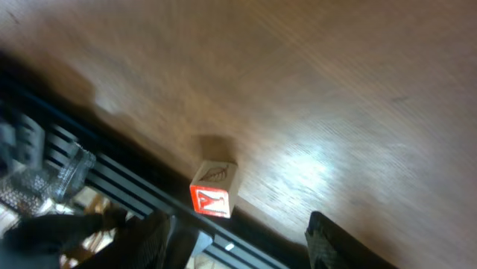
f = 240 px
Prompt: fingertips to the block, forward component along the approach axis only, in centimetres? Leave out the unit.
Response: 7

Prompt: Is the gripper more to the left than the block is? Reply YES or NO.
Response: NO

